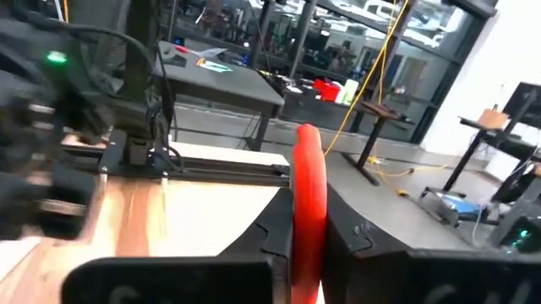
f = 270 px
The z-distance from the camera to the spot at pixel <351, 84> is 2.54 meters.
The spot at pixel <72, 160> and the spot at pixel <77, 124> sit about 0.28 meters from each other.
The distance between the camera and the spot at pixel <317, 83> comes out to 2.52 meters.
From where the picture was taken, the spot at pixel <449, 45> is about 4.33 meters away.
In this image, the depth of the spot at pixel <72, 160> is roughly 0.50 meters.
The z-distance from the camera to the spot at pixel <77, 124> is 0.28 meters.
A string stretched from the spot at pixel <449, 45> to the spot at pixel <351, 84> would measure 2.94 meters.
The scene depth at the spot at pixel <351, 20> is 3.75 meters.
